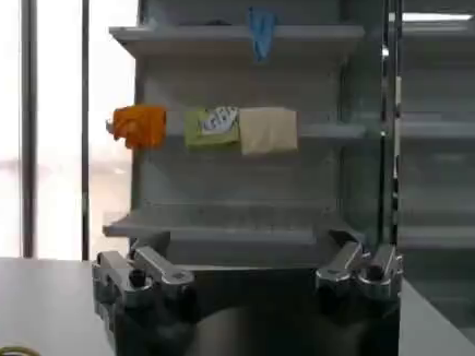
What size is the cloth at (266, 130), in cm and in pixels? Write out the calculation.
True span ≈ 18.7 cm
Edge pixels: (241, 132), (296, 128)
Span in the image = √((296 − 241)² + (132 − 128)²) = 55 px
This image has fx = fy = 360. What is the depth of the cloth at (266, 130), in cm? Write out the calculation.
Depth = focal length × true span ÷ span in the image = 360 × 18.7 ÷ 55 = 122.4 cm
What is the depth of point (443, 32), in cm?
115.0
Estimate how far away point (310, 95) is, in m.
1.598
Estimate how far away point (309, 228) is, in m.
1.273
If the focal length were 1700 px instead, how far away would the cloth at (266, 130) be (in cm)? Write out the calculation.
Depth = focal length × true span ÷ span in the image = 1700 × 18.7 ÷ 55 = 578.0 cm
